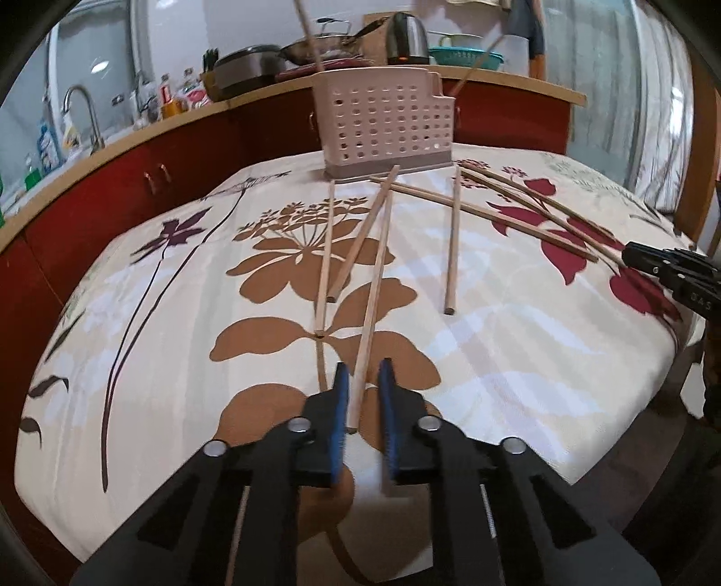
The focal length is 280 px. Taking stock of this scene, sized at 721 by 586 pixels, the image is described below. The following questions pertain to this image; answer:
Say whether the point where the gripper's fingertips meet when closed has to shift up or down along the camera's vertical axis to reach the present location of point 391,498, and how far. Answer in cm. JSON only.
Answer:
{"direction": "down", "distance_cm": 4.1}

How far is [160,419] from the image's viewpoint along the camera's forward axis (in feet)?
0.38

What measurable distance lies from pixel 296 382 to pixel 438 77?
0.43 meters

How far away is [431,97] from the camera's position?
27.6cm

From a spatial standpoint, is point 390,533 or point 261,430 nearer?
point 390,533

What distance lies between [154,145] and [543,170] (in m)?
0.91

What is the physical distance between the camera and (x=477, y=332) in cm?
14.3

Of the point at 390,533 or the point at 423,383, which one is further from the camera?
the point at 423,383

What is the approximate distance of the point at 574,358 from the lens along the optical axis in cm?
12.0

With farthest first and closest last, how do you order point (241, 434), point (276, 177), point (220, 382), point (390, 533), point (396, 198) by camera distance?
point (276, 177) → point (396, 198) → point (220, 382) → point (241, 434) → point (390, 533)

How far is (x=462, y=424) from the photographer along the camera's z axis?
0.11 meters

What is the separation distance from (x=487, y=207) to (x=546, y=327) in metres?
0.16

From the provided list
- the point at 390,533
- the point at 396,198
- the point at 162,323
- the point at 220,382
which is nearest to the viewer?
the point at 390,533

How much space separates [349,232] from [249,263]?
89 mm

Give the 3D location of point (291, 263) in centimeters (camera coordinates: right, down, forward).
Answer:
(-5.4, -3.0, 20.7)

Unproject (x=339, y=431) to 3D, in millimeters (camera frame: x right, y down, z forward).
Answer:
(-7, 40, 80)

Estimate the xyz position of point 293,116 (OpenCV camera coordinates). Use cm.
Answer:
(-22.0, -59.5, 71.6)

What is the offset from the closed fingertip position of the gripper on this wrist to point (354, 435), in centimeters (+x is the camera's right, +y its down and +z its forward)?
(-0.3, 2.3, -2.1)

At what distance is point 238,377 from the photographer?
13.6 cm

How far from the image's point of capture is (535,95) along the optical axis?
0.47 m

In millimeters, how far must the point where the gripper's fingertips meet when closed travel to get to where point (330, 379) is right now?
16

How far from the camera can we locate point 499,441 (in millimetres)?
98

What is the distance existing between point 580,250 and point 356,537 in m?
0.26

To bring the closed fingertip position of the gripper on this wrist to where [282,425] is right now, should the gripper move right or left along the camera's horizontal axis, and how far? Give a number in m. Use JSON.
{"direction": "left", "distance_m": 0.025}

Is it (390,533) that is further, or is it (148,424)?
(148,424)

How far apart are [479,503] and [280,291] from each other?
169 mm

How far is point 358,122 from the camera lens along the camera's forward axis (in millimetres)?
279
